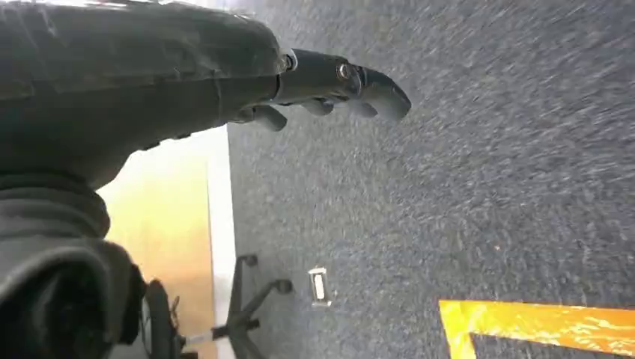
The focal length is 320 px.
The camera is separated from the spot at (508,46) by 22.3 inches.
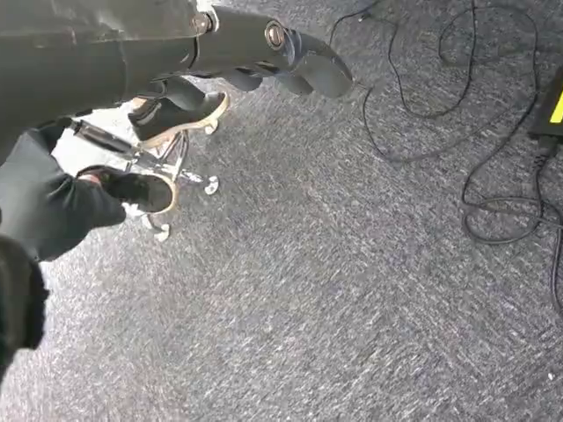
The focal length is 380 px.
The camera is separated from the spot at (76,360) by 45.0 inches.
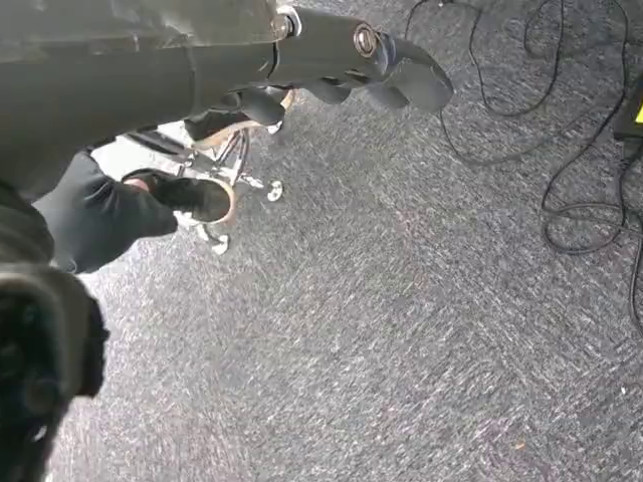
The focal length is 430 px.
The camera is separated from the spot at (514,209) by 25.3 inches.
